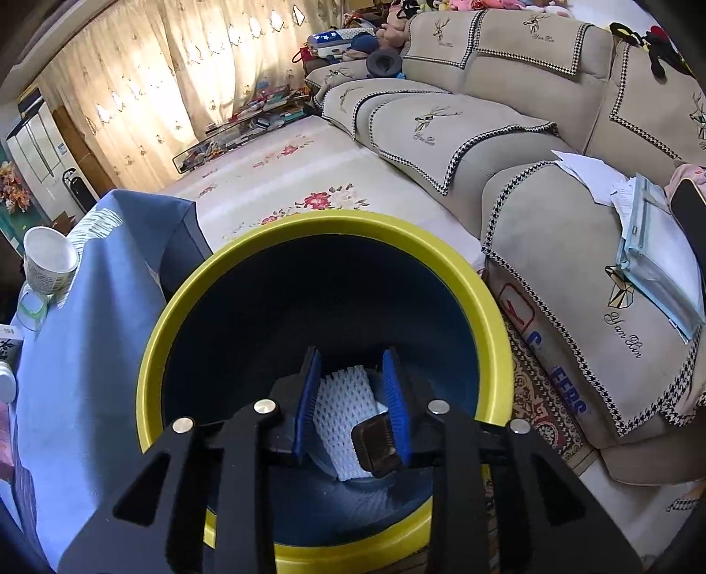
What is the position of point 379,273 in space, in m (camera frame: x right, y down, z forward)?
(0.021, -0.011, 0.202)

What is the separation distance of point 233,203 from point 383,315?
1303 mm

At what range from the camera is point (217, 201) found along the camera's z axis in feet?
4.34

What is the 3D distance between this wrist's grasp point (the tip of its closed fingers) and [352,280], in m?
0.10

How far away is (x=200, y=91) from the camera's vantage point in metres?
1.73

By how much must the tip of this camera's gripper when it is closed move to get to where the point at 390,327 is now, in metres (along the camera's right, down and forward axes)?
(0.031, -0.006, 0.086)

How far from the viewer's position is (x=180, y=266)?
1.262ft

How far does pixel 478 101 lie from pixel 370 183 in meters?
0.60

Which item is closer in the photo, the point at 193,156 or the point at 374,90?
the point at 374,90

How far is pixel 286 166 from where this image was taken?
136.4cm

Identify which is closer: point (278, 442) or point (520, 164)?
point (278, 442)

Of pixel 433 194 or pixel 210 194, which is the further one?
pixel 210 194

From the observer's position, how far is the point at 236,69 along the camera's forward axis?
5.538 feet

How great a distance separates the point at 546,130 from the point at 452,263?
977 mm

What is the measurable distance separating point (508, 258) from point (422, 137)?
48.0 cm

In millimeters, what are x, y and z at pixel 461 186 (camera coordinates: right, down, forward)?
(310, -287, 679)

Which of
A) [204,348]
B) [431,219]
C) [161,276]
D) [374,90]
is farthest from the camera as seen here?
[374,90]

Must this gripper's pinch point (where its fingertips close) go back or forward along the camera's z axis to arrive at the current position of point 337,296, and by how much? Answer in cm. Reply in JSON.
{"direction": "forward", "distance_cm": 9.5}

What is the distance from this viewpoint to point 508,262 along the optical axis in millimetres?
582

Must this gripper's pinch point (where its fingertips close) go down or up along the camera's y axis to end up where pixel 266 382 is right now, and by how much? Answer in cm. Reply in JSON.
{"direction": "down", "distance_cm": 4.6}

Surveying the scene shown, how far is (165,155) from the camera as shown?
1935 mm

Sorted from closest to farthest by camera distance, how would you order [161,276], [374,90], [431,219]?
1. [161,276]
2. [431,219]
3. [374,90]

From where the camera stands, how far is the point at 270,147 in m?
1.64

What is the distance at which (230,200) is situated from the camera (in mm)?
1285

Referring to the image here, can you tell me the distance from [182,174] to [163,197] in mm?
2328

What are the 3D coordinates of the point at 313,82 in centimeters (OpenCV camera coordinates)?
(-26.5, -148.5, 153.2)

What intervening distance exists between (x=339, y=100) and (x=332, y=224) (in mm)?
1505
